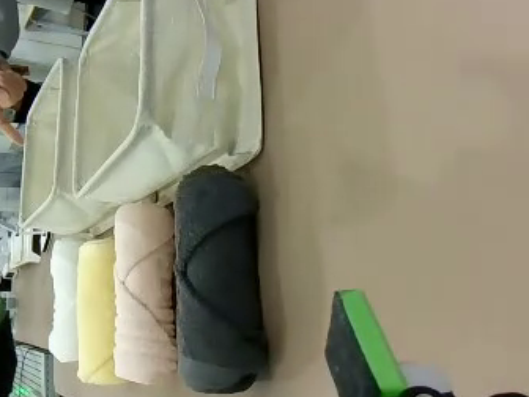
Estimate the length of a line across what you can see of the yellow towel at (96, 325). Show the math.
True size: about 20.5 cm
Endpoints: (93, 242), (99, 383)
Size in pixels = sqrt((99 - 93)^2 + (383 - 242)^2) = 141 px
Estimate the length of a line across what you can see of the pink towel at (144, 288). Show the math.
True size: about 21.5 cm
Endpoints: (144, 202), (144, 383)
Size in pixels = 383 - 202 = 181 px
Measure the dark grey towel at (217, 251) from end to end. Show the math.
True size: about 20.7 cm
Endpoints: (214, 166), (224, 392)
Size in pixels = sqrt((224 - 214)^2 + (392 - 166)^2) = 226 px
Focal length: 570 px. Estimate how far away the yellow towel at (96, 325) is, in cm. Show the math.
Depth = focal length * true size / size in pixels = 570 * 20.5 / 141 = 82.9 cm
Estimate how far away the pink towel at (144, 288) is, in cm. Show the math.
Depth = focal length * true size / size in pixels = 570 * 21.5 / 181 = 67.7 cm
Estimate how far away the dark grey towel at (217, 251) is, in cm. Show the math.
Depth = focal length * true size / size in pixels = 570 * 20.7 / 226 = 52.2 cm
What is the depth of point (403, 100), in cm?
39.0
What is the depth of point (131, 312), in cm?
65.2
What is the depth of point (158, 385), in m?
0.70
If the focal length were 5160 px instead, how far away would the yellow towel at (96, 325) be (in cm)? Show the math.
Depth = focal length * true size / size in pixels = 5160 * 20.5 / 141 = 750.2 cm
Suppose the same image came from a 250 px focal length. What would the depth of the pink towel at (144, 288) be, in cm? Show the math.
Depth = focal length * true size / size in pixels = 250 * 21.5 / 181 = 29.7 cm
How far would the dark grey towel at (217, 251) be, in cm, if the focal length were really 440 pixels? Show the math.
Depth = focal length * true size / size in pixels = 440 * 20.7 / 226 = 40.3 cm
